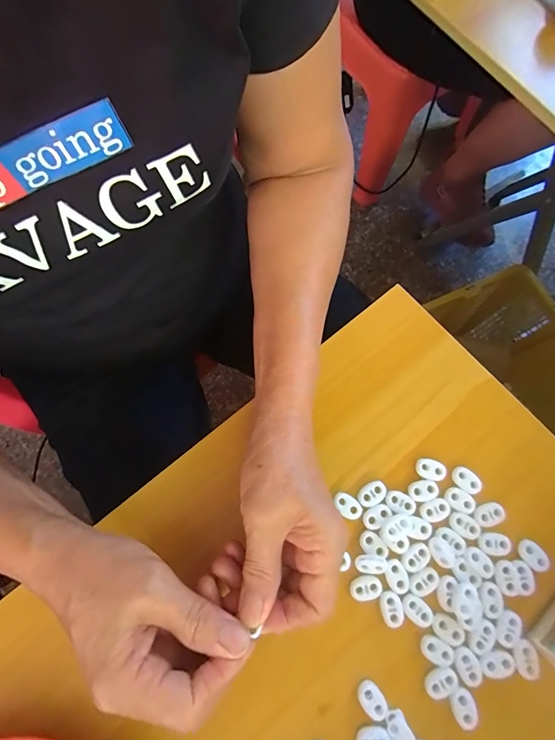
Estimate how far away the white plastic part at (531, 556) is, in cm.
26.6
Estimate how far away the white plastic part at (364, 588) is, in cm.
26.3
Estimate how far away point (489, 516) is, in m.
0.271
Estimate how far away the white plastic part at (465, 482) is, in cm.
28.2
